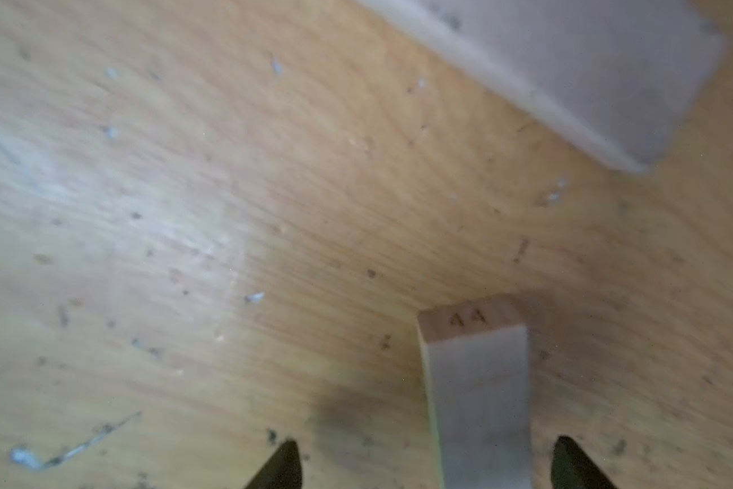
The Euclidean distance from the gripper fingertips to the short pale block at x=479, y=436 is 0.017 m.
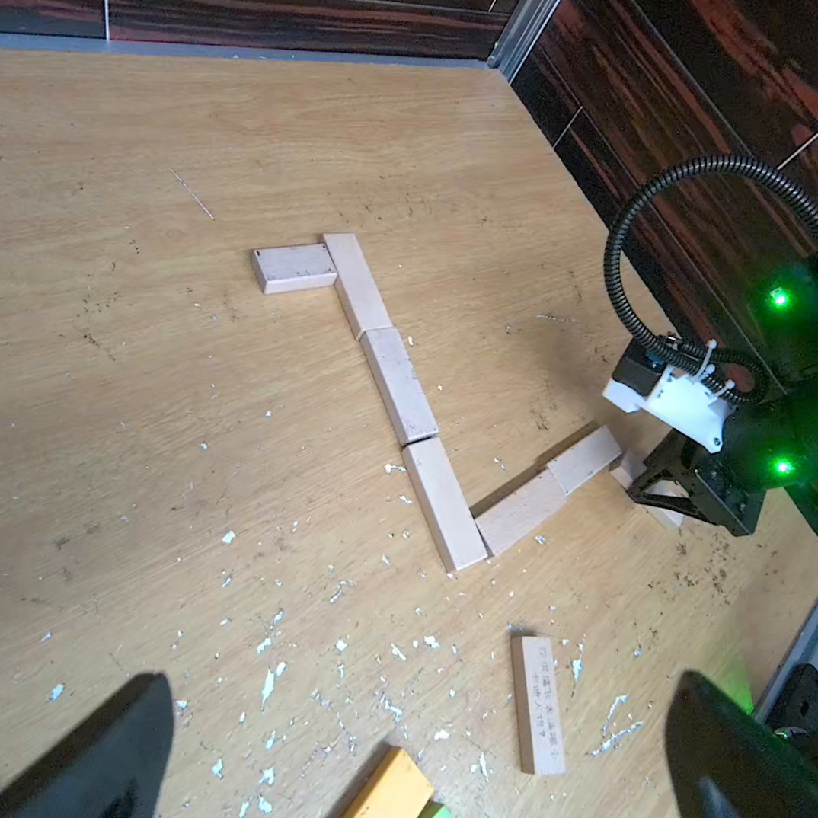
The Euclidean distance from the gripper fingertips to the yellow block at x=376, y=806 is 0.230 m.
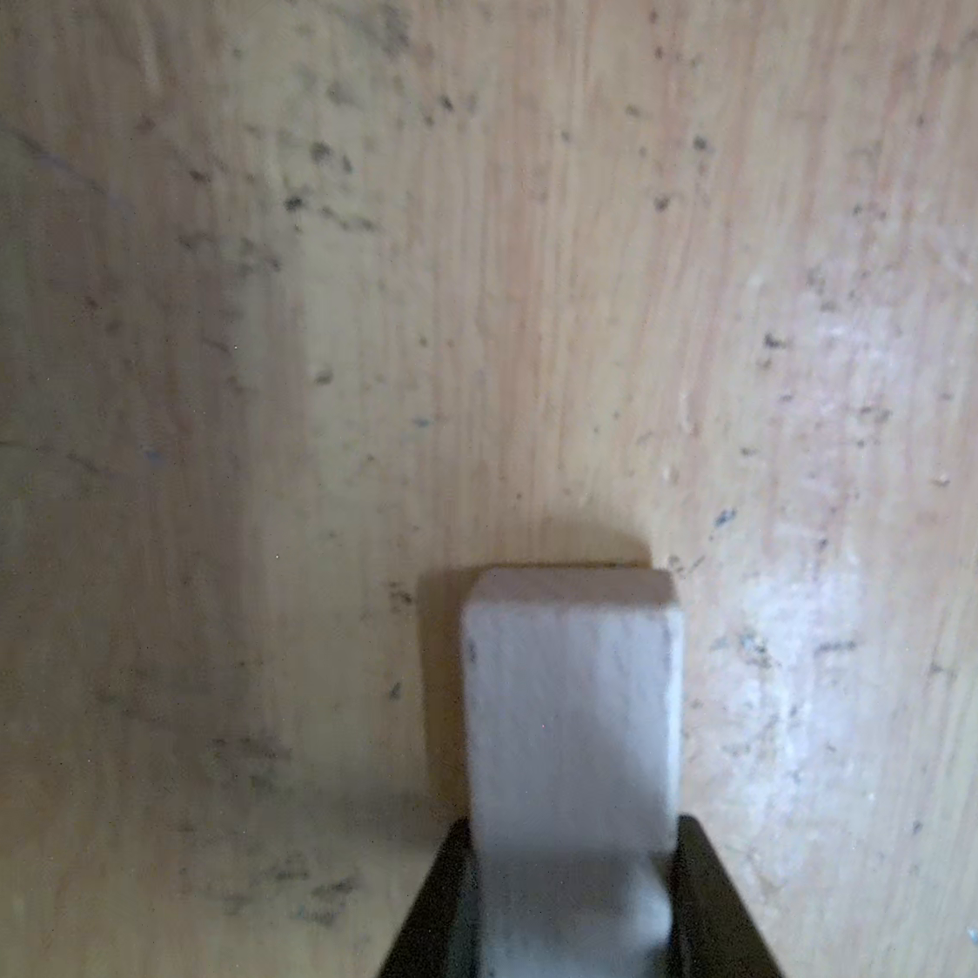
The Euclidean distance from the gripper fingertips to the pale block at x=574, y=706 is 0.034 m.
